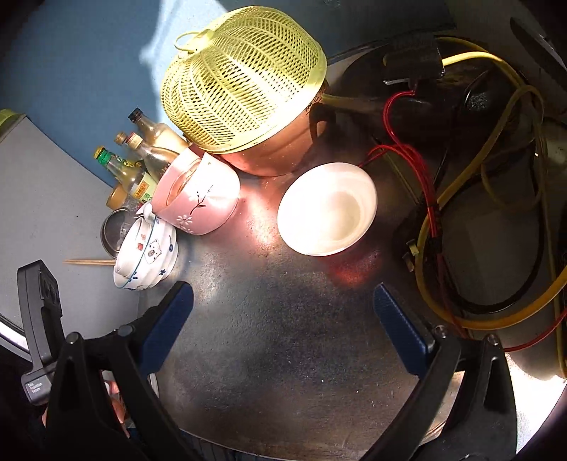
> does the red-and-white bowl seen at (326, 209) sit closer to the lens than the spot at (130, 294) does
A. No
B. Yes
B
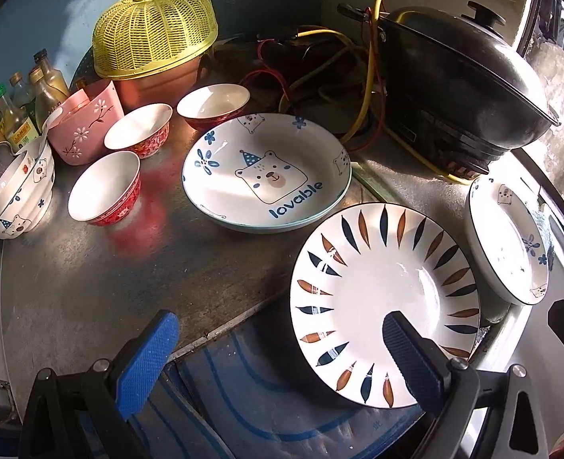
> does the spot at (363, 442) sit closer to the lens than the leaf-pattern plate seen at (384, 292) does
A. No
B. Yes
B
